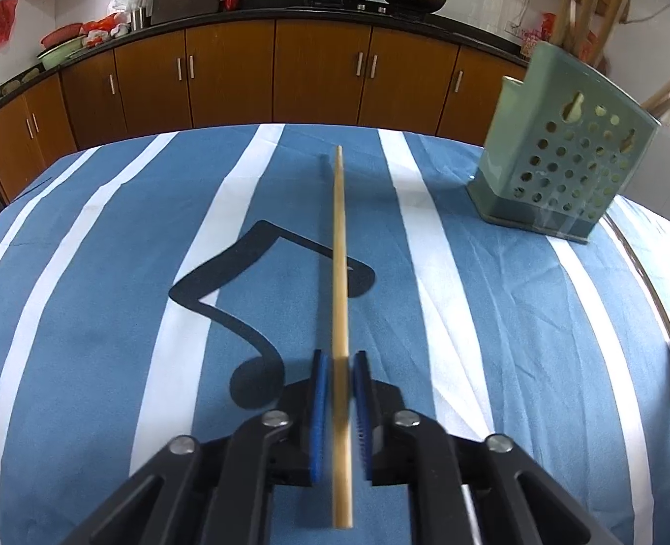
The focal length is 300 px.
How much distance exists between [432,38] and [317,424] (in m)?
1.37

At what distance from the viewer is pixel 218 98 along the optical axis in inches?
42.97

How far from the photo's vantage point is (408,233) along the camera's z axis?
0.618ft

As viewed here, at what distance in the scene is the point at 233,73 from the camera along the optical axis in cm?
101.3

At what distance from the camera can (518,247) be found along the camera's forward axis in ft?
0.63

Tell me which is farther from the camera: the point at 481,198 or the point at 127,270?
the point at 481,198

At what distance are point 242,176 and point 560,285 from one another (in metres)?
0.25

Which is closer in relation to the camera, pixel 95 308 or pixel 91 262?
pixel 95 308

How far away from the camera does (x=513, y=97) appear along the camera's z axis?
6.16 inches

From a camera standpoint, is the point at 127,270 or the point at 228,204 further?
the point at 228,204

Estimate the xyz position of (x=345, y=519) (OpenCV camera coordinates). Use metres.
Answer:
(0.003, 0.087, 0.080)

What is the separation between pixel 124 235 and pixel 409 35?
1268 mm

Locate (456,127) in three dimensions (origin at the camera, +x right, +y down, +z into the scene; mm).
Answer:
(571, -699, 1241)

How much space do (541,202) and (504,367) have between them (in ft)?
0.46

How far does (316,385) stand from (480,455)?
0.06 m

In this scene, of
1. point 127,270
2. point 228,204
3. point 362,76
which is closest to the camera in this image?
point 127,270

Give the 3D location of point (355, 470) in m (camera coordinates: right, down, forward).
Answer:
(0.008, 0.076, 0.098)

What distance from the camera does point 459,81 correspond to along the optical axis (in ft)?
3.47

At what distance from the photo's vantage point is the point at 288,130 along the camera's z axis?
0.29 m

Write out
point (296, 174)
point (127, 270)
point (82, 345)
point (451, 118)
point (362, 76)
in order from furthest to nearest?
point (451, 118) → point (362, 76) → point (296, 174) → point (127, 270) → point (82, 345)

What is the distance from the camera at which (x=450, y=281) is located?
0.16m

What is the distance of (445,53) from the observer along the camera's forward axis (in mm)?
961

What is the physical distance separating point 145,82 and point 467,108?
57.73 inches
